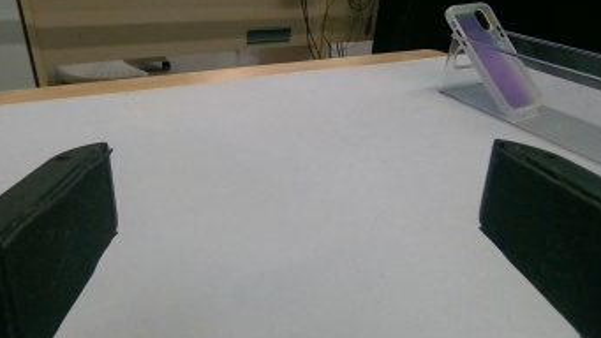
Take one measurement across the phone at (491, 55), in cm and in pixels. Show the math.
Physical size ≈ 15.3 cm
Opposite edges: (463, 5), (526, 115)
Apparent size = √((526 - 463)² + (115 - 5)²) = 127 px
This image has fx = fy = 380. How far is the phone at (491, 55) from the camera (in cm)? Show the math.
Depth = focal length · physical size / apparent size = 380 · 15.3 / 127 = 45.8 cm
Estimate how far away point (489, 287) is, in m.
0.212
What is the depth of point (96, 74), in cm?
174.8
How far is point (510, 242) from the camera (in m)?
0.092
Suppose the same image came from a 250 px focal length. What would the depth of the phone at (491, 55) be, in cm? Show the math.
Depth = focal length · physical size / apparent size = 250 · 15.3 / 127 = 30.1 cm
